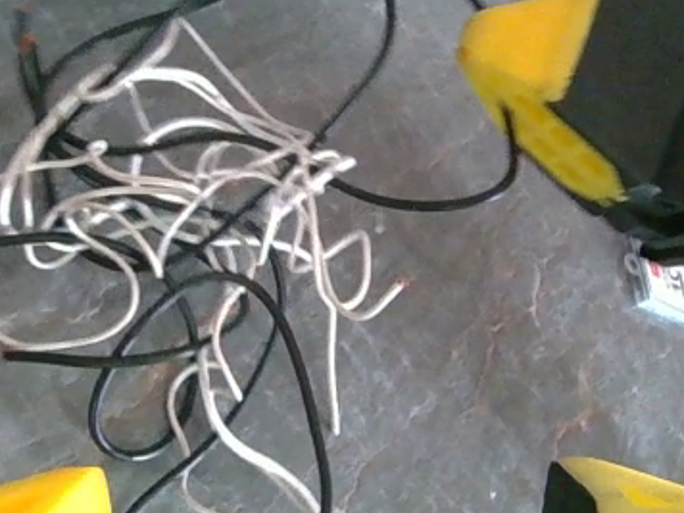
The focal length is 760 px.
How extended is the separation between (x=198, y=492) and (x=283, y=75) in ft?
0.619

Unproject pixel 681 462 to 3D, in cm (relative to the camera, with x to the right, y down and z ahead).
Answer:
(20.7, 12.6, 47.4)

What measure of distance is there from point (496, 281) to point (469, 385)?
0.071 m

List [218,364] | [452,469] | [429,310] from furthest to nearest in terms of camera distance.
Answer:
[429,310], [452,469], [218,364]

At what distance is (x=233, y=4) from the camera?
1.108 ft

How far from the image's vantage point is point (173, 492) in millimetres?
237

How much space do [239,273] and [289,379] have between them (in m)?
0.044

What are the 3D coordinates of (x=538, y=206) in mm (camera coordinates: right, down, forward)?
(121, -31, 468)

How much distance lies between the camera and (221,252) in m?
0.283

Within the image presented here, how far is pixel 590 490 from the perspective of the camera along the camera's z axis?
0.081m

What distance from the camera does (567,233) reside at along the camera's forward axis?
481 millimetres

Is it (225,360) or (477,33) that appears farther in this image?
(225,360)

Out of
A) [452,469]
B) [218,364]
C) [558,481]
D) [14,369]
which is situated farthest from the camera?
[452,469]

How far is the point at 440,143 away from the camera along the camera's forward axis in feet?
1.365

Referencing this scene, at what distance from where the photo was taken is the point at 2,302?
0.220m

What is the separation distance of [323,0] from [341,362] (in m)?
0.193

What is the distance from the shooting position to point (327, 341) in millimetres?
305

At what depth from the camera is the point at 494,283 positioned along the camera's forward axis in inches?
15.88

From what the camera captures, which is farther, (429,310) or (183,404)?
(429,310)

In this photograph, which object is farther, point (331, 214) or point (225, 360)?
point (331, 214)

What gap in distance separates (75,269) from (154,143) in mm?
59

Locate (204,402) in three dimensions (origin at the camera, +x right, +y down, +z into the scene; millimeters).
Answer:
(-46, 49, 256)

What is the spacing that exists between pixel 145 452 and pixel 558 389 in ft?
0.816
